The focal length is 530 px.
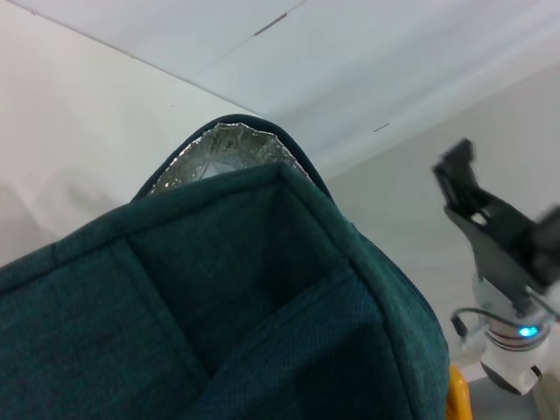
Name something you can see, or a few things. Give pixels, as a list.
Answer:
- bag (220,306)

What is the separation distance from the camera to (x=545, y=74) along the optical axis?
1.51m

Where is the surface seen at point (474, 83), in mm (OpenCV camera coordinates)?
(476, -307, 1277)

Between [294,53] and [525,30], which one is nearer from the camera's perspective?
[294,53]

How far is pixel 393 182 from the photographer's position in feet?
5.36

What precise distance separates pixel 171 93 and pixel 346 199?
3.709ft

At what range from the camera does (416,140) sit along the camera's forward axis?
1.61 m

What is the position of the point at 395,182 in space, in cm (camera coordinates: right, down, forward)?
(36.9, -9.2, 163.3)

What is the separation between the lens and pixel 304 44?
67.1cm

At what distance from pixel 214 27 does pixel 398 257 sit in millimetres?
1241

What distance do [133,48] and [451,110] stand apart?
3.762ft

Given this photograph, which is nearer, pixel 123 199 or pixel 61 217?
pixel 61 217

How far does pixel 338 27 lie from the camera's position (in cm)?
66.6

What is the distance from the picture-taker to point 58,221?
341 millimetres

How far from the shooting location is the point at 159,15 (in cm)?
49.2

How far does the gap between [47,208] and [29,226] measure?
0.075 ft

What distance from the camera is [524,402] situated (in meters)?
0.86

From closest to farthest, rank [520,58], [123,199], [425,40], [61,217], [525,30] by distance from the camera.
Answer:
[61,217] < [123,199] < [425,40] < [525,30] < [520,58]
